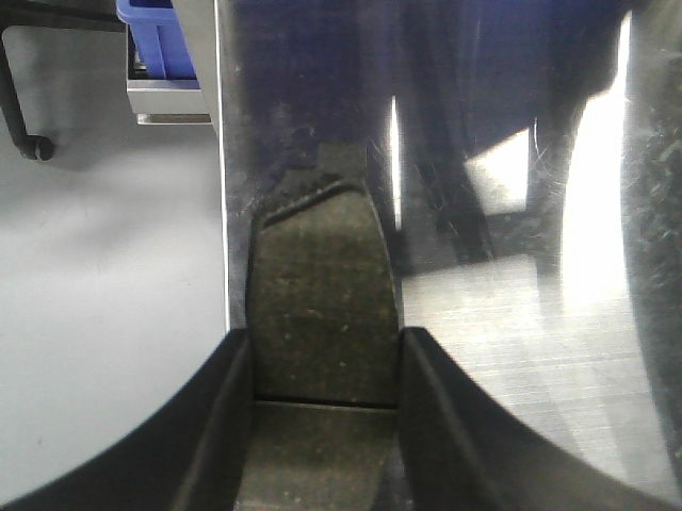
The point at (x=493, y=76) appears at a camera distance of 334 millimeters.
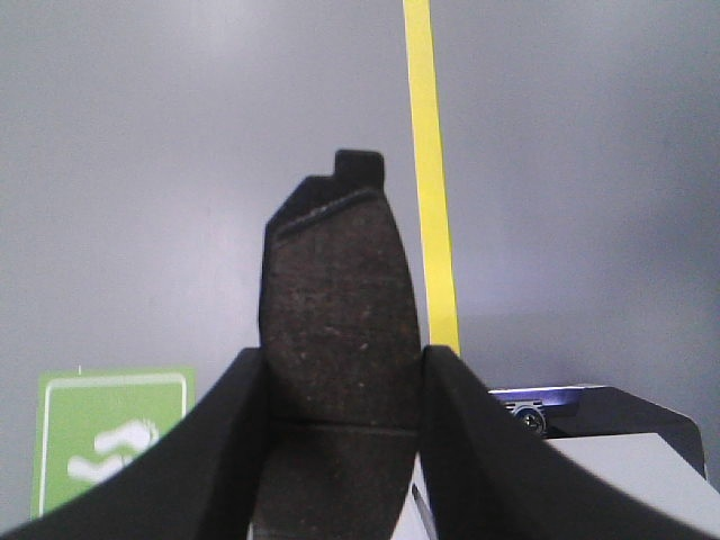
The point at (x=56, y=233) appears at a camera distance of 1116 millimeters.
